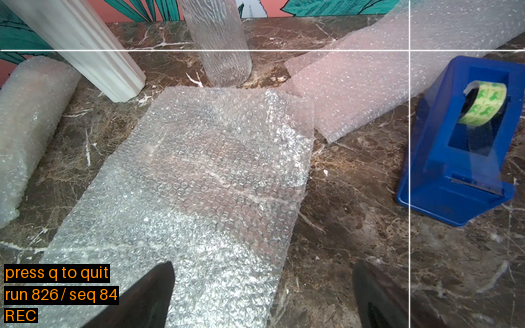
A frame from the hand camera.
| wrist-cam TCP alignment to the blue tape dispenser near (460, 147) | 19.6cm to the right, 2.4cm up |
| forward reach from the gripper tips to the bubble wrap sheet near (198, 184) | 15.4cm |
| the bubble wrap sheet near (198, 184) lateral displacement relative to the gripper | 8.5cm to the left |
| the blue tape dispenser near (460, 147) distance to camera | 18.1cm |
